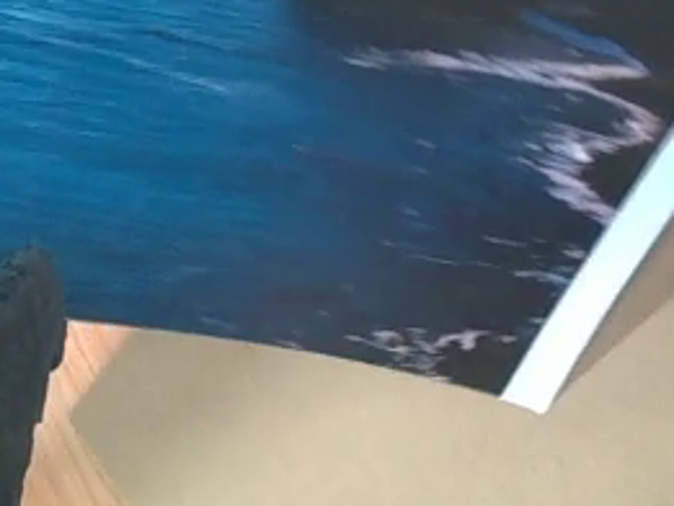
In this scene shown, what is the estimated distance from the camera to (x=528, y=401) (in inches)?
16.50

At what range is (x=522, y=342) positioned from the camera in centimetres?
38.9

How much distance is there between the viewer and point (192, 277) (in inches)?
13.54

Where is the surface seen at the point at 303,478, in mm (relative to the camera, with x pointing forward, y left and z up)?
(461, 13, -90)

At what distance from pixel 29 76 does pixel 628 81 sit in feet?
0.507

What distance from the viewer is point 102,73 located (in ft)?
0.902

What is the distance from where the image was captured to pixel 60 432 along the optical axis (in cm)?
55.5

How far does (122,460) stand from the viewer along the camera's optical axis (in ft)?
1.666

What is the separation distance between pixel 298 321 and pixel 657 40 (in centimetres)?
15.1

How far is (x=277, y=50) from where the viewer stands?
10.73 inches

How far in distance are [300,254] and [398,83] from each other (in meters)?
0.076

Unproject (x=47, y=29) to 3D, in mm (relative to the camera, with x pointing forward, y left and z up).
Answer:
(262, 68, 53)

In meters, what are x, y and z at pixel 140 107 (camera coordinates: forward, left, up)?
(0.285, 0.050, 0.038)

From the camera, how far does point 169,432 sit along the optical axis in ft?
1.629

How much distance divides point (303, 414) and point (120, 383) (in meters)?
0.099

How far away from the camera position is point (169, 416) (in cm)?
49.7
